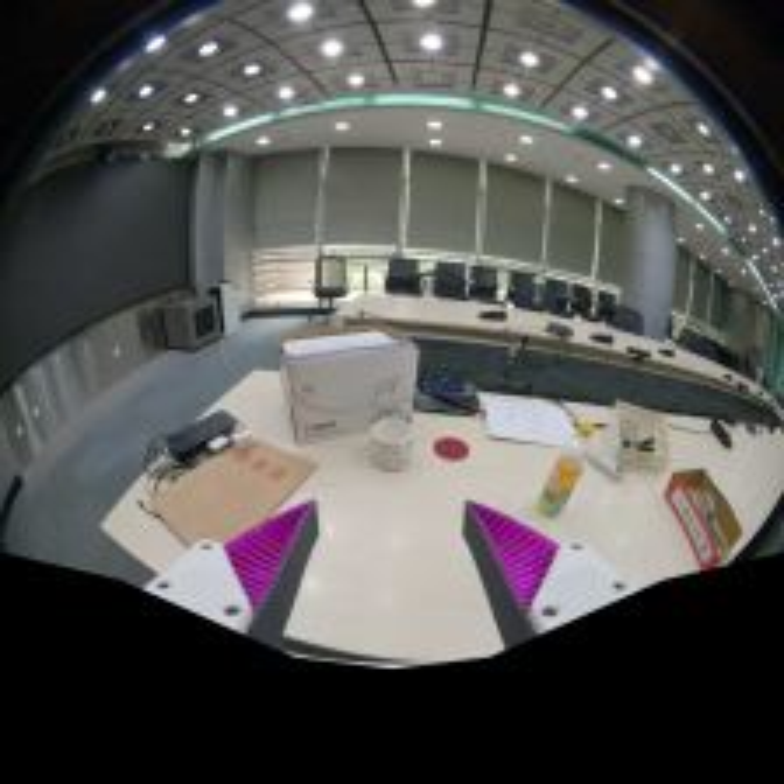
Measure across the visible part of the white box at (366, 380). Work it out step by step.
True size: about 31.9 cm
Endpoints: (284, 392), (416, 373)
Size in pixels = sqrt((416 - 284)^2 + (392 - 373)^2) = 133 px
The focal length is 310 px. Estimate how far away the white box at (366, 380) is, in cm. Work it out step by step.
Depth = focal length * true size / size in pixels = 310 * 31.9 / 133 = 74.4 cm
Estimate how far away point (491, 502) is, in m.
0.582
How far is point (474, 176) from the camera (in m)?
4.334
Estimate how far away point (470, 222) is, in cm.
473.9
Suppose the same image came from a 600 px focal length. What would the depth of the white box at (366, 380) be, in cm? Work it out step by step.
Depth = focal length * true size / size in pixels = 600 * 31.9 / 133 = 143.9 cm
